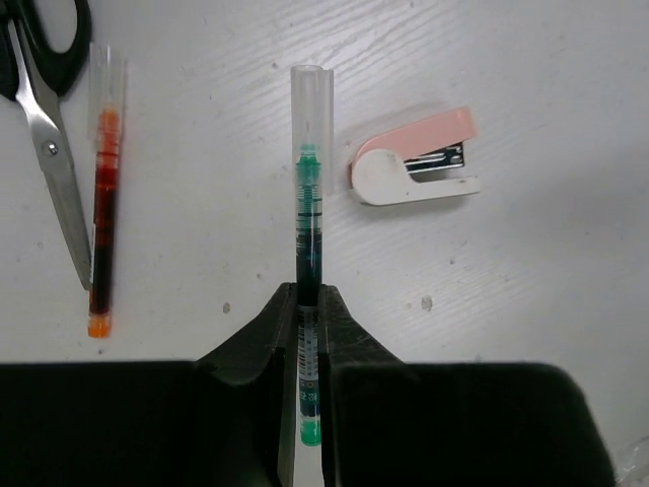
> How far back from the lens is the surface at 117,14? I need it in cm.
The z-distance from the camera to the surface at 117,14 is 19 cm.
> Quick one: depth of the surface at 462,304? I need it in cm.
Measured from the camera, the surface at 462,304 is 22 cm away.
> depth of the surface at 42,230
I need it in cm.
The surface at 42,230 lies at roughly 20 cm from the camera.
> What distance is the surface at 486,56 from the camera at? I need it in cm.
In camera coordinates, the surface at 486,56 has a depth of 20 cm.
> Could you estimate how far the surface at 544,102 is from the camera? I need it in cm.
The depth of the surface at 544,102 is 21 cm.
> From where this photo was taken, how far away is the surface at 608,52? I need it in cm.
The distance between the lens and the surface at 608,52 is 21 cm.
